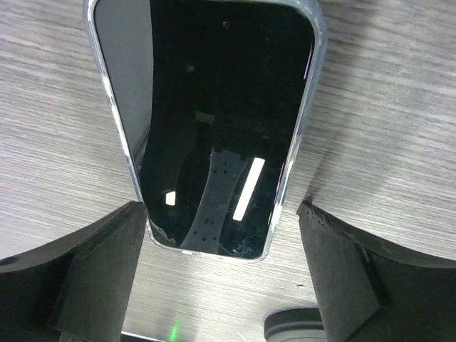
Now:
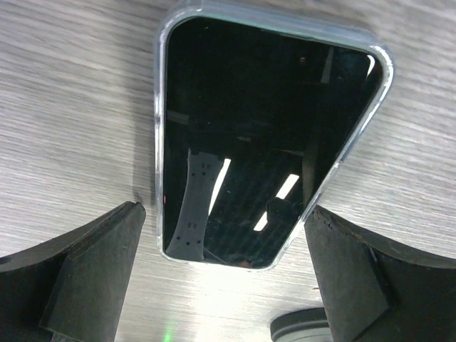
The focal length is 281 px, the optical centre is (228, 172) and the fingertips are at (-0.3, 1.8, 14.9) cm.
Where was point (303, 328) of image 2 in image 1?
[291, 328]
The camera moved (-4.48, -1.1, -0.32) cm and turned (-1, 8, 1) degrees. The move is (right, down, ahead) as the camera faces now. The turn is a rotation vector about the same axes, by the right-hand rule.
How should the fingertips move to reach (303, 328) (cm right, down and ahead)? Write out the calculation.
Match in image 1: (291, 328)
Lens distortion: small
Without the rotation = (291, 328) rotated by (1, -8, -1) degrees = (253, 318)
Parallax in x = 253 - 303 = -50 px
Pixels from centre = 253 - 228 = 25 px
Depth = (focal length * move right - pixels from centre * move ahead) / parallax = (281 * (-4.48) - 25 * (-0.32)) / (-50) = (-1258.88 - (-8)) / (-50) = -1250.88 / (-50) = 25.0 cm
Right of the camera = (x - centre x) * depth / focal length = (303 - 228) * 25.0 / 281 = 6.7 cm
Down from the camera = (y - centre y) * depth / focal length = (328 - 172) * 25.0 / 281 = 13.9 cm
From the fingertips = (right, down, depth) - fingertips = (6.7, 13.9, 25.0) - (-0.3, 1.8, 14.9) = (7.0, 12.1, 10.1) cm
Between the fingers? no
